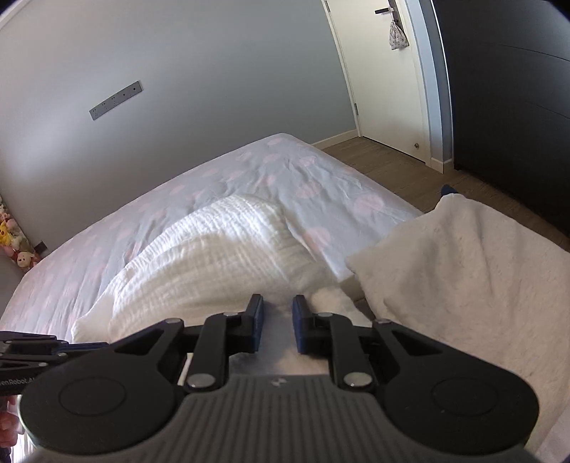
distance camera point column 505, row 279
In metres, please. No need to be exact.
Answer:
Roughly 0.19 m.
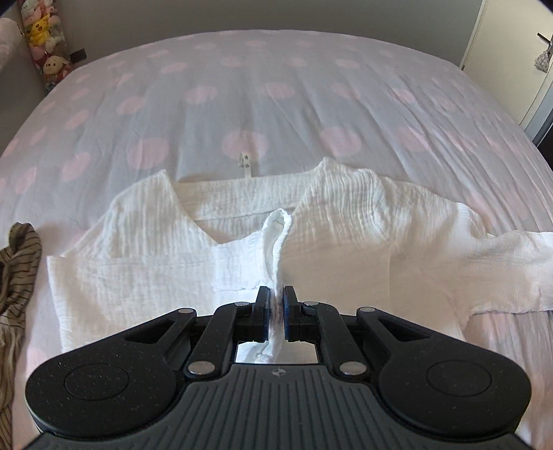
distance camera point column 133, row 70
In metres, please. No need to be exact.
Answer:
Roughly 0.52 m.
